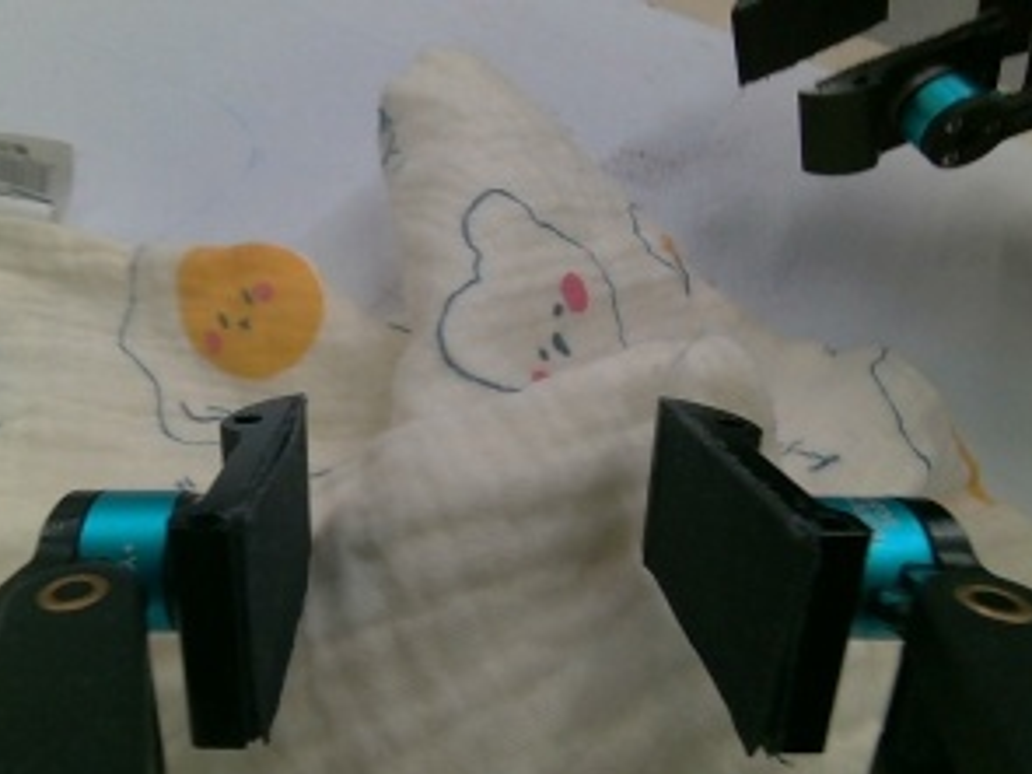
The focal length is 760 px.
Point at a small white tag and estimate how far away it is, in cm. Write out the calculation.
Location: (15, 166)
Edge pixels: (0, 195), (19, 139)
Size in pixels = sqrt((19 - 0)^2 + (195 - 139)^2) = 59 px
True size ≈ 1.6 cm
Depth = focal length * true size / size in pixels = 760 * 1.6 / 59 = 20.6 cm
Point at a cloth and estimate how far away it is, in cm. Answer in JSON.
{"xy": [43, 358], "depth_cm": 17.3}
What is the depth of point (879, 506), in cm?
7.6
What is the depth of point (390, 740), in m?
0.10
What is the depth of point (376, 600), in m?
0.10
